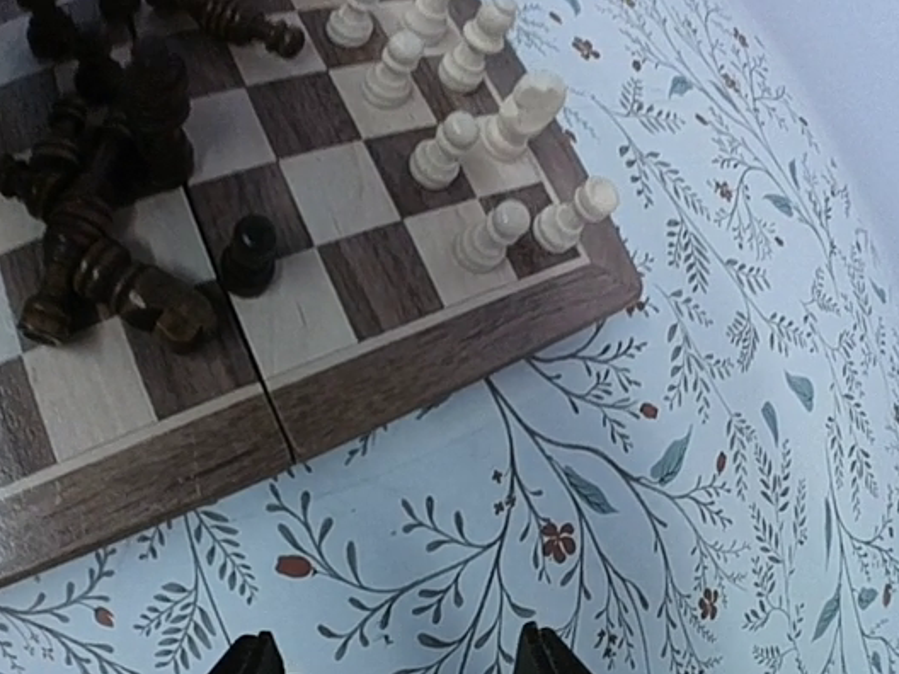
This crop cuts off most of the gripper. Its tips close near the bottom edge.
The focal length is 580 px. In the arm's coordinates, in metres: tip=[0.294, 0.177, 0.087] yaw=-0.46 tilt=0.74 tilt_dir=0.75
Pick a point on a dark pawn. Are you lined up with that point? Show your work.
Dark pawn: at (246, 268)
Going straight down, the gripper lands at: (315, 594)
Gap right in the picture ≈ -0.025 m
Gap up in the picture ≈ 0.085 m
Picture right, in the arm's axes = (cos(yaw), sin(yaw)) = (cos(-0.46), sin(-0.46)) = (0.896, -0.444)
Picture up, in the arm's axes = (-sin(yaw), cos(yaw)) = (0.444, 0.896)
Move = gap right · picture right + gap up · picture up = -0.025 · (0.896, -0.444) + 0.085 · (0.444, 0.896) = (0.015, 0.087) m
Target = tip + move = (0.294, 0.177) + (0.015, 0.087) = (0.309, 0.264) m
Length of the move = √(0.015² + 0.087²) = 0.088 m
Lined up (within 0.02 m)? 0.088 ≥ 0.02, so no
